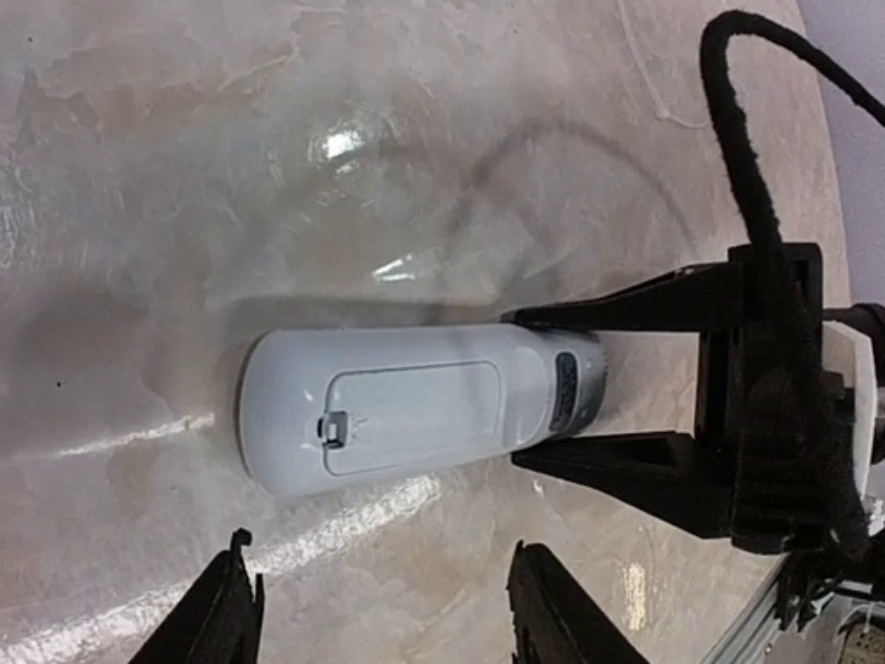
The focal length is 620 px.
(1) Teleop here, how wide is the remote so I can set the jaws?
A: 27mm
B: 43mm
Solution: B
